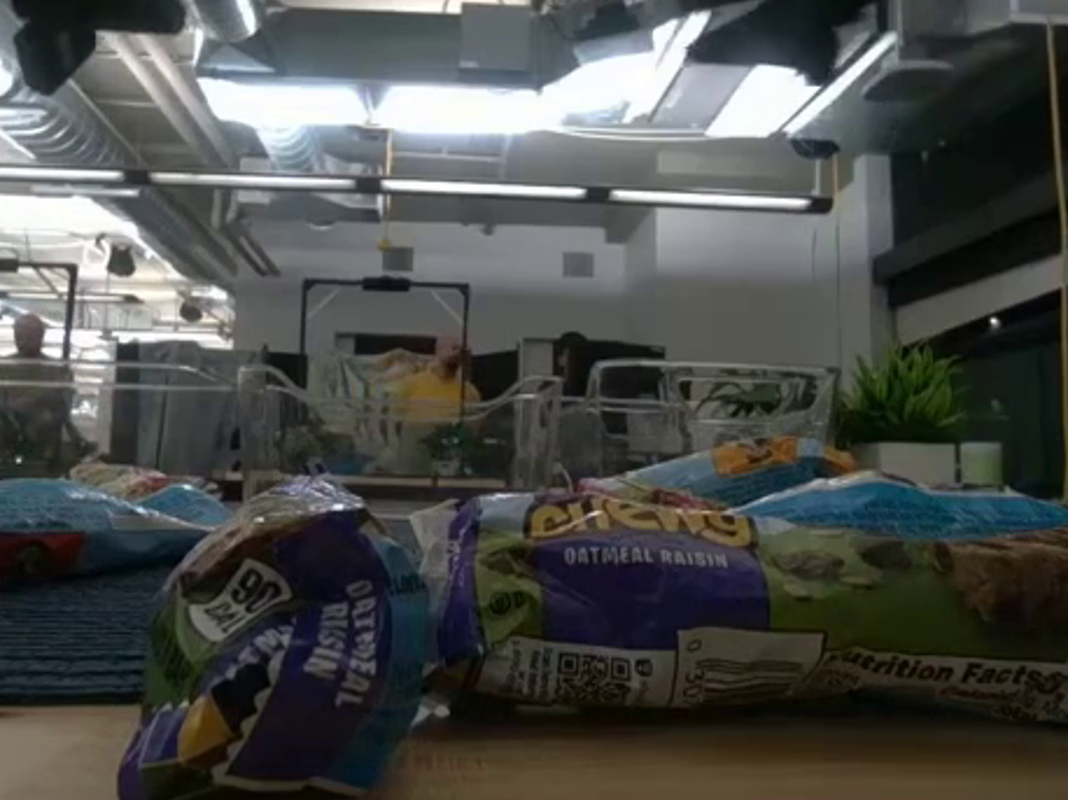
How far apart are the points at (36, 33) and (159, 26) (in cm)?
10.1
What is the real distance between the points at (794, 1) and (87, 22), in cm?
43.9
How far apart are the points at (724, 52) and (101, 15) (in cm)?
38.5
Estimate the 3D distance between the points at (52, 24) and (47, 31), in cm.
0.7
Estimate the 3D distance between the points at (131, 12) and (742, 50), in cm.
37.9
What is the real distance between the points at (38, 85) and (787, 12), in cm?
47.9
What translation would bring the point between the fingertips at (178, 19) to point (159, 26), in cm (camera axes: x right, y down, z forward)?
-1.0, 0.4, -0.1
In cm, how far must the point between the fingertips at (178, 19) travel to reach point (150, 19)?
1.4
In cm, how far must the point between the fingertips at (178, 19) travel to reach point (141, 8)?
1.9
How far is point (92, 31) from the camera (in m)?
0.490
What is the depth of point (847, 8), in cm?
46.4
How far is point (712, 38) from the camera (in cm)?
51.2
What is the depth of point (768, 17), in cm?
50.5
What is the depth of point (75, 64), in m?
0.484
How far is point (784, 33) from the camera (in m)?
0.500
